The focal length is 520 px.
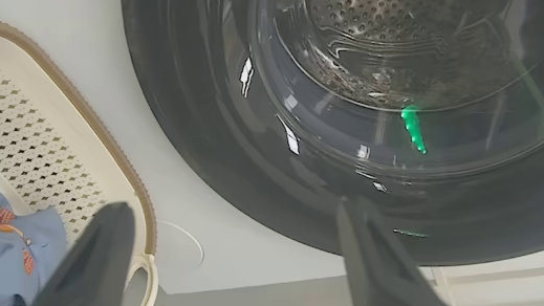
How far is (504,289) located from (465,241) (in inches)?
53.03

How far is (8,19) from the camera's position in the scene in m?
0.447

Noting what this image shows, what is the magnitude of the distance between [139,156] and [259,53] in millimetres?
182

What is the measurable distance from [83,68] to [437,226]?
0.370 m

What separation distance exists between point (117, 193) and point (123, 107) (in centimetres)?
9.6

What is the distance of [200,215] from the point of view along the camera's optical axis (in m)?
0.600

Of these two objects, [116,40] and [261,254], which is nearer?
[116,40]

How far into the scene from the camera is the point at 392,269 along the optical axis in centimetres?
8.5

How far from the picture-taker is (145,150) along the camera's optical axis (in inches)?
21.17

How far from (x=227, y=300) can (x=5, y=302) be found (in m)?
0.581

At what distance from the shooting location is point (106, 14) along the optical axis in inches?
17.00

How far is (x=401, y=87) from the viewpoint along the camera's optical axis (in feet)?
1.649

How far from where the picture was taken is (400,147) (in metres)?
0.512

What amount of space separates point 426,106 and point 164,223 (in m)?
0.328

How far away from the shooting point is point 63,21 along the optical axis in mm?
443

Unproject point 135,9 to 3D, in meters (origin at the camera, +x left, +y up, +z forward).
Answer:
(0.107, 0.112, 0.392)

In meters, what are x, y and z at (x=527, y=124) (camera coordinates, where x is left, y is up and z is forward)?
(-0.224, 0.026, 0.462)

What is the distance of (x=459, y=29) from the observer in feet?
1.504

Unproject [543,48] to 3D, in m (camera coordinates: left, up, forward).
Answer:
(-0.227, 0.088, 0.436)
